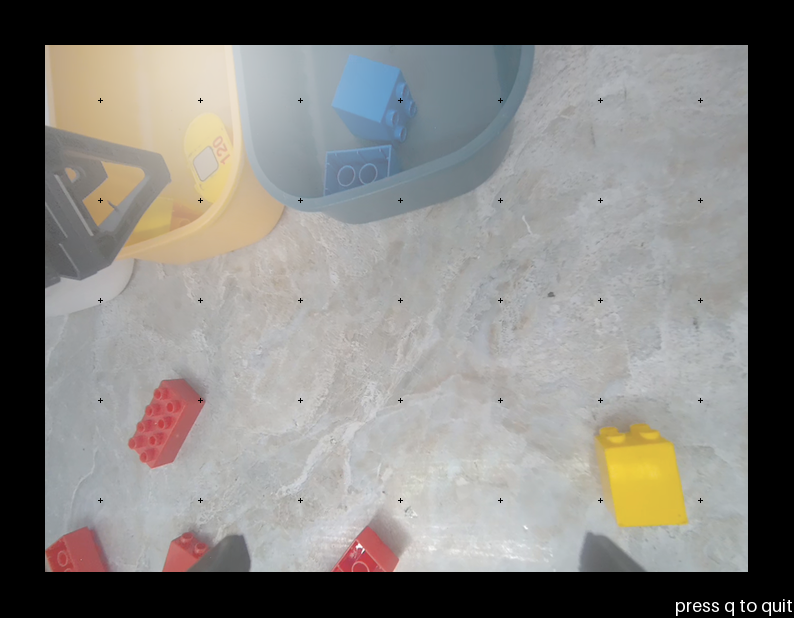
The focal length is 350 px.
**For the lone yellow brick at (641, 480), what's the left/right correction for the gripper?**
4.6in to the right

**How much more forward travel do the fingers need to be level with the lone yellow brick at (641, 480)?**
2.7in

